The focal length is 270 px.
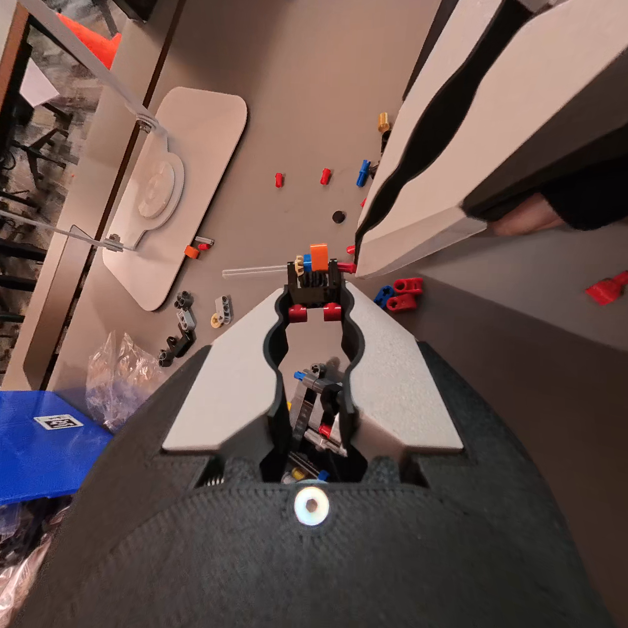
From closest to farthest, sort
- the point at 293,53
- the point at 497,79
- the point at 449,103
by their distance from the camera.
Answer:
the point at 497,79
the point at 449,103
the point at 293,53

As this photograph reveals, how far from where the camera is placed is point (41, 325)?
437 mm

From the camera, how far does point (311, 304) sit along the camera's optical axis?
5.04 inches

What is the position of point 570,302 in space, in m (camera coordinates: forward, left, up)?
(0.121, -0.113, 0.005)

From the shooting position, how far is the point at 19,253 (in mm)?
1458

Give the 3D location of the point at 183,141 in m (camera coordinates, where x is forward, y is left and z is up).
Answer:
(0.293, 0.139, 0.183)

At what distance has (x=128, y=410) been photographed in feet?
0.889

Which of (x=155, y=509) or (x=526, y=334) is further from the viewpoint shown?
(x=526, y=334)

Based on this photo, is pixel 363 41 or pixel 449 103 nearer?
pixel 449 103

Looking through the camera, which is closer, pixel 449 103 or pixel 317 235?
pixel 449 103

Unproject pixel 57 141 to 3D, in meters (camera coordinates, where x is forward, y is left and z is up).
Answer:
(3.008, 2.801, 1.879)

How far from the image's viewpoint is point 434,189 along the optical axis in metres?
0.082

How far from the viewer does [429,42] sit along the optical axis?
0.306 ft

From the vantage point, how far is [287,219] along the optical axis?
0.210 meters

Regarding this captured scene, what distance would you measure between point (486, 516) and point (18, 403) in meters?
0.453

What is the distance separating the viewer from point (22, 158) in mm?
3410

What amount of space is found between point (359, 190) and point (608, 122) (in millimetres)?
145

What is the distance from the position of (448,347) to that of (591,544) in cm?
9.0

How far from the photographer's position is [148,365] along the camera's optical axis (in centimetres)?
26.2

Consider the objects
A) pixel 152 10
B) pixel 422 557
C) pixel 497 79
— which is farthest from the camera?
pixel 152 10

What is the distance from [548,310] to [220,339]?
0.142m

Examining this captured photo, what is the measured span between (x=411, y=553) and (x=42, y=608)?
5.7cm

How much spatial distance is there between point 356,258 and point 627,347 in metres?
0.115
